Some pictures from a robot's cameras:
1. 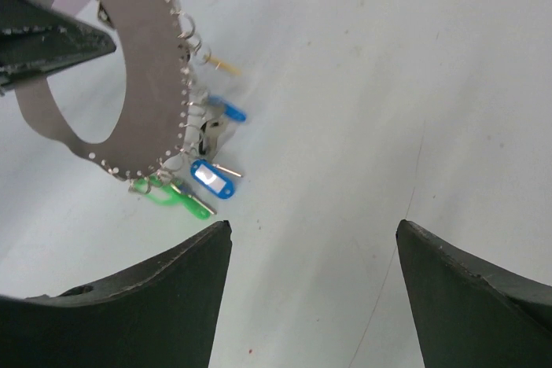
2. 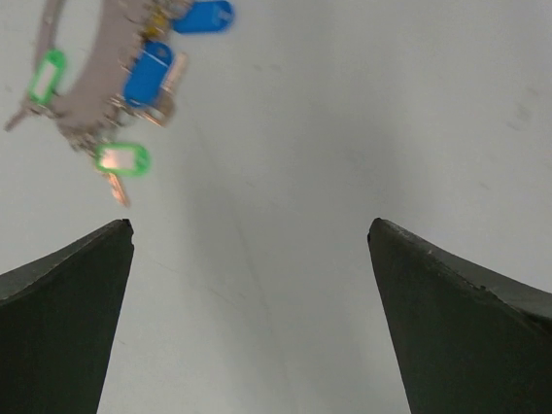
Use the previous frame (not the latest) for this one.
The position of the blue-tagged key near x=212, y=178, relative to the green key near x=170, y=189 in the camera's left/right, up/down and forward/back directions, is 42 mm right, 12 mm up and 3 mm forward.
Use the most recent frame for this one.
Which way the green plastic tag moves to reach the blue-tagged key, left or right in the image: right.
